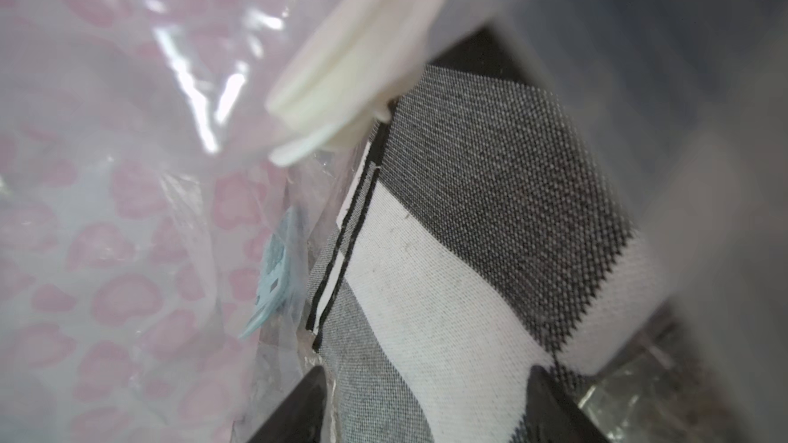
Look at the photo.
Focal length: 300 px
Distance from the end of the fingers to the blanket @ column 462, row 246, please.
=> Around 8cm, I'd say.
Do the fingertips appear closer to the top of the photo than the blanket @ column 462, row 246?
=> No.
